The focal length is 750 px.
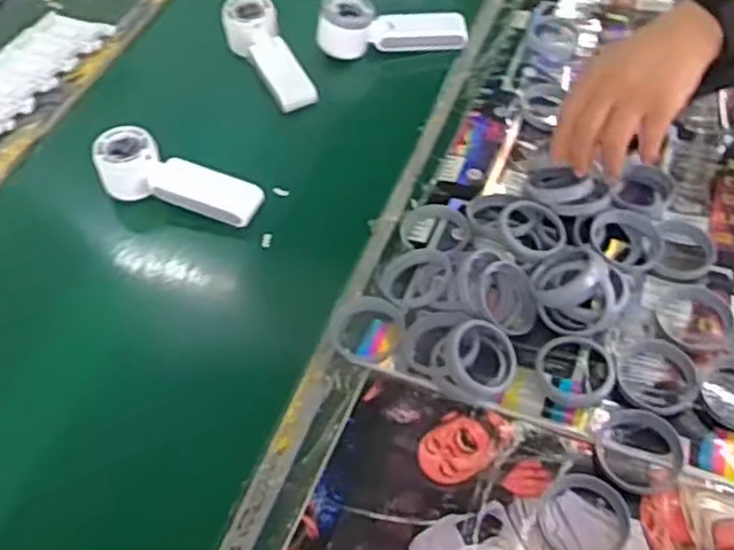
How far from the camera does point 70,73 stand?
0.86 meters

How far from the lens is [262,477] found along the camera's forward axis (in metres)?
0.55

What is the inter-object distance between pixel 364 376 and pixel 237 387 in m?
0.24

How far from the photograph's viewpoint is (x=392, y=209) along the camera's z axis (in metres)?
0.69

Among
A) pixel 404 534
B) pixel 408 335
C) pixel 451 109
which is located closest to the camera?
pixel 404 534

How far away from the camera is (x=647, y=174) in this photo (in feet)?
2.21

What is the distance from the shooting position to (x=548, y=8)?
0.86 meters

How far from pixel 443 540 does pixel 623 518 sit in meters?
0.12

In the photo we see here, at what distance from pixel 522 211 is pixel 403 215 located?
0.347 ft

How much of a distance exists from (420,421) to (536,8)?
1.747ft

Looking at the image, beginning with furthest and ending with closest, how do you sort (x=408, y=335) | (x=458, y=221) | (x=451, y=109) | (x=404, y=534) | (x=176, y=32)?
(x=176, y=32)
(x=451, y=109)
(x=458, y=221)
(x=408, y=335)
(x=404, y=534)

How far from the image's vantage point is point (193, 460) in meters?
0.75

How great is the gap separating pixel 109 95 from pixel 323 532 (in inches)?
22.31

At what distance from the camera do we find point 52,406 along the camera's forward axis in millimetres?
651

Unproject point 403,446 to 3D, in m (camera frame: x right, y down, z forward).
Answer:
(0.027, 0.126, 0.551)

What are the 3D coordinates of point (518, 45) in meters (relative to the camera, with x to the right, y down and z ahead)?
(0.166, -0.251, 0.822)

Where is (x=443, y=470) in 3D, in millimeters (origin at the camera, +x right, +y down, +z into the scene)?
(55, 141, 540)

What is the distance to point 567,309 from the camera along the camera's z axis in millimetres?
593

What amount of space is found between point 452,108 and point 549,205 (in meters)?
0.18

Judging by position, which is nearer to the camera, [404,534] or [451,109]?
[404,534]

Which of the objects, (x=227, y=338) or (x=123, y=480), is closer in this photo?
(x=123, y=480)

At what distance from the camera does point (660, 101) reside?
0.57 metres
